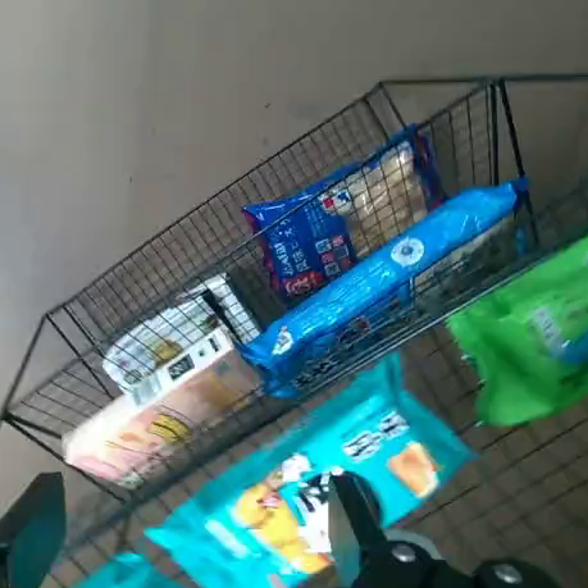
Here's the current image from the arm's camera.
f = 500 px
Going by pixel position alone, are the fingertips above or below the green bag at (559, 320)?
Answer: The fingertips appear below the green bag at (559, 320) in the photo.
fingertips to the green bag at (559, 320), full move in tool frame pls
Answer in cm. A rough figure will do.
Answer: 12 centimeters right, 5 centimeters up, 1 centimeter forward.
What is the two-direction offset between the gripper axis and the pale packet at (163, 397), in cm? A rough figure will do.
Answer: 4 centimeters left, 3 centimeters down.
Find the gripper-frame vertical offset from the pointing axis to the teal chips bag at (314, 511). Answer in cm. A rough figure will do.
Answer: 2 centimeters down.
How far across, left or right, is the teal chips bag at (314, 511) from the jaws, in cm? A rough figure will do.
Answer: 4 centimeters right.
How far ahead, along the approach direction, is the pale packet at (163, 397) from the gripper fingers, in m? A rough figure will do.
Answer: Around 0.21 meters.
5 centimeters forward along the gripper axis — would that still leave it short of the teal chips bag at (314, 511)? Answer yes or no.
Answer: No.
